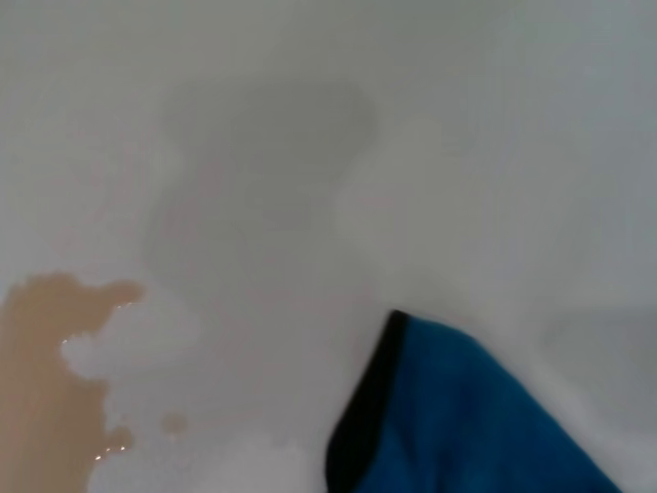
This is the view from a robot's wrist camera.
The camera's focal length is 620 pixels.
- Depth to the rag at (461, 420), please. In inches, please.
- Close to 9.9 in.
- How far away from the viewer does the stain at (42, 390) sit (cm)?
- Looks like 27.5 cm.
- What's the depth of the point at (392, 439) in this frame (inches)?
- It's roughly 10.0 in from the lens.
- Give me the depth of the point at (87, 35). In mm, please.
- Roughly 340 mm.
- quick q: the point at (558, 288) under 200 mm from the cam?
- no
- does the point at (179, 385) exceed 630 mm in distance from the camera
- no
